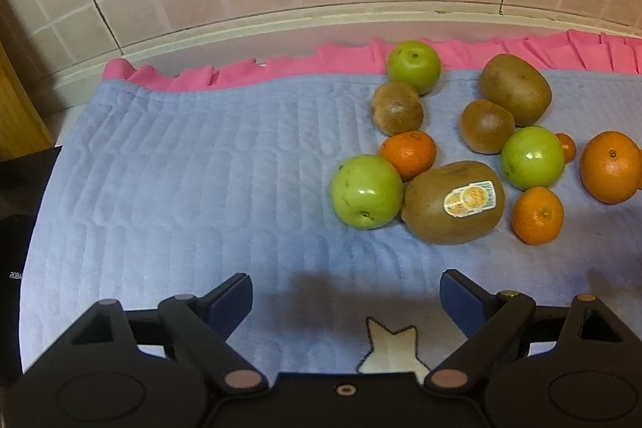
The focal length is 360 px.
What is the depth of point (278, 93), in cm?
28.4
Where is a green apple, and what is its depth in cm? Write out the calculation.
Location: (367, 191)
Opposite edges: (366, 154), (366, 229)
Apparent size = 229 - 154 = 75 px
Real size ≈ 4.5 cm
Depth = focal length * real size / apparent size = 360 * 4.5 / 75 = 21.6 cm
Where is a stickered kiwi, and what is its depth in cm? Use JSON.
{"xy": [453, 203], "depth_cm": 19.5}
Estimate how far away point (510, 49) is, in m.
0.316
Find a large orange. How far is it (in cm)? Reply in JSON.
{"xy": [611, 166], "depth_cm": 20.3}
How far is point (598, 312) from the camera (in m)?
0.074
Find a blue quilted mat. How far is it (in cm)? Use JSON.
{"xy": [179, 169], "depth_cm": 21.8}
